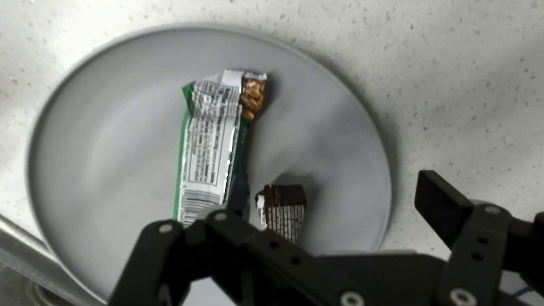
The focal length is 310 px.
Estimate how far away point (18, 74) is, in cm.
20.6
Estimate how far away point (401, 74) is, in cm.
20.9
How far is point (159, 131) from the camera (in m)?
0.221
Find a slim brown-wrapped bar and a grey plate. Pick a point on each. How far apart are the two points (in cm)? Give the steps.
Slim brown-wrapped bar: pixel (280, 201), depth ≈ 21.8 cm
Grey plate: pixel (104, 143), depth ≈ 22.3 cm
Offset across the image ≈ 13.3 cm
Depth offset = 22.3 - 21.8 = 0.5 cm
Straight-line distance = √(offset across the image² + depth offset²) = √(13.3² + 0.5²) = 13.3 cm
